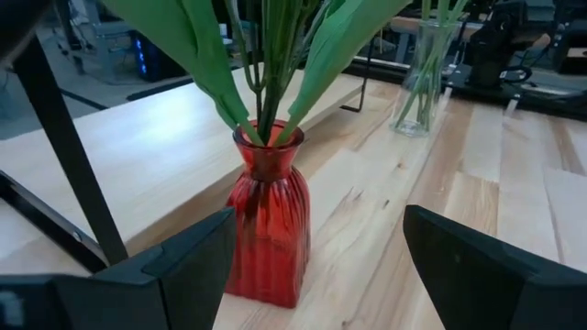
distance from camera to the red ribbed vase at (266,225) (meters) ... 0.164
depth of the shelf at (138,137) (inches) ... 10.9
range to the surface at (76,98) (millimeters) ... 2500
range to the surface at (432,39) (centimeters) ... 35.7
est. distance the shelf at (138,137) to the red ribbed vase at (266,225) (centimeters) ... 18.4
